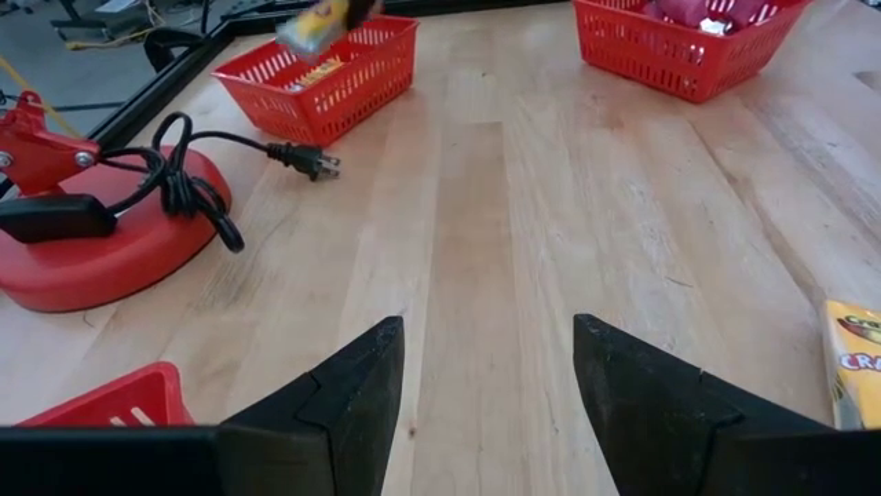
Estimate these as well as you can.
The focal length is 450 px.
In the wrist camera image, pointing straight at the yellow packet located at x=851, y=336 requires the gripper to move down.
The horizontal offset in the image from the tool tip to the yellow packet located at x=851, y=336 is 6.4 inches right.
Along where the gripper points, the separation between its tips and the yellow packet located at x=851, y=336 is 2.7 inches.
